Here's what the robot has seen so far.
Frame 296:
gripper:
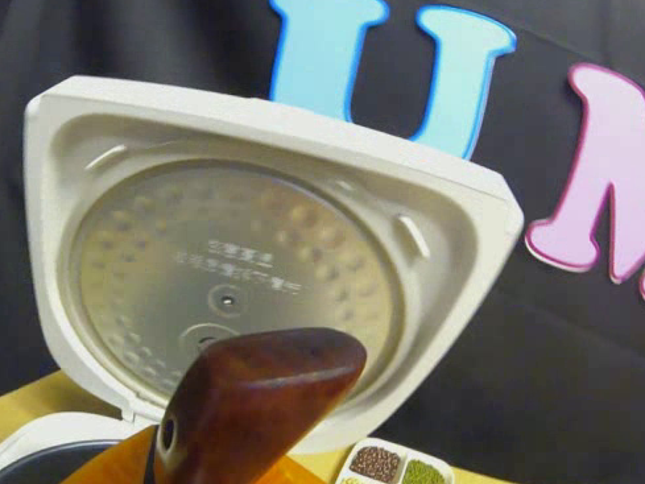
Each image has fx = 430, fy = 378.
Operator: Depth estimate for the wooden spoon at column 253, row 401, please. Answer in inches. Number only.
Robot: 2.8
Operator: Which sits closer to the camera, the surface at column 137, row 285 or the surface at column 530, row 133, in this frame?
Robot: surface at column 137, row 285
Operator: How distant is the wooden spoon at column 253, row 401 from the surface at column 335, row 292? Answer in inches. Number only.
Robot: 5.7
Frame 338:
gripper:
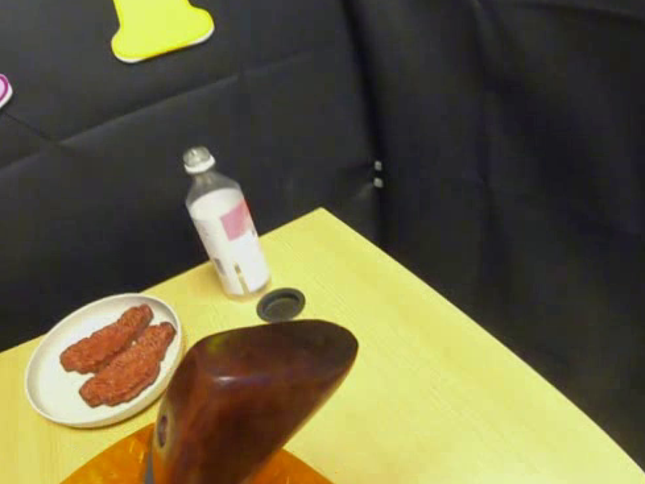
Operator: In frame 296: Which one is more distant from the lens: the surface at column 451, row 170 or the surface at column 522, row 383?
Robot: surface at column 522, row 383
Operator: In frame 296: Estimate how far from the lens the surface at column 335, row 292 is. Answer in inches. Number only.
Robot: 8.5
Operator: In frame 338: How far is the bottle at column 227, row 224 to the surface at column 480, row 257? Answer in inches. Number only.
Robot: 22.6
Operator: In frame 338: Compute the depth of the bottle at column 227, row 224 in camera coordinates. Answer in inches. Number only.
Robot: 17.5
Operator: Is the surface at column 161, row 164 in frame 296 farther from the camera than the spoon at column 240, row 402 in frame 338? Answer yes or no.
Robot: yes
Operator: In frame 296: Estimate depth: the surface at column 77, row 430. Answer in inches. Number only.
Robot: 10.3
